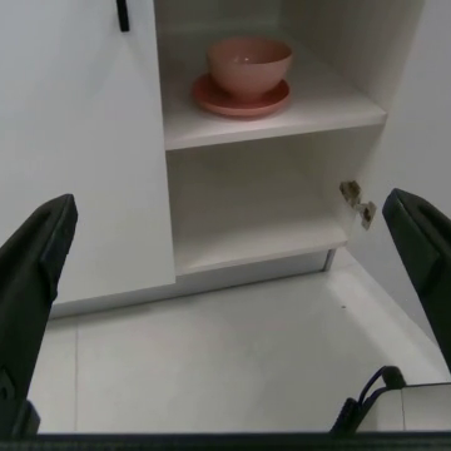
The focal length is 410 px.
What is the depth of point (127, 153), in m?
0.58
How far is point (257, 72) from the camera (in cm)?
63.1
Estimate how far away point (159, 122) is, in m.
0.56
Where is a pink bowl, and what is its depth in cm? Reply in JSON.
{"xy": [237, 74], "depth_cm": 63.6}
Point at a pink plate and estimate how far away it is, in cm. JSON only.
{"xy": [214, 100], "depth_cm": 65.7}
